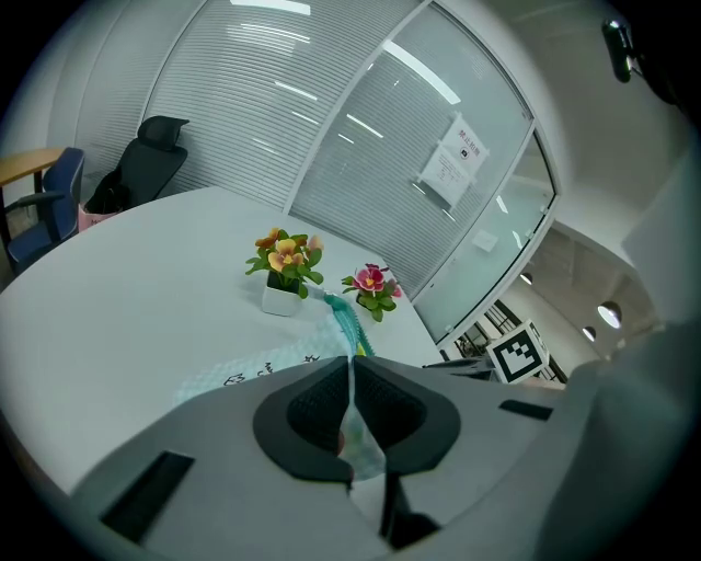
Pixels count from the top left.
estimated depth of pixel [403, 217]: 90.4 cm
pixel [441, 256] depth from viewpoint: 111.3 cm
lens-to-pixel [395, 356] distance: 35.8 cm
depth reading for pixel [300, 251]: 25.6 cm
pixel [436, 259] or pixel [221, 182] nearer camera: pixel [221, 182]
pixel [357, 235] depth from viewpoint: 92.1 cm
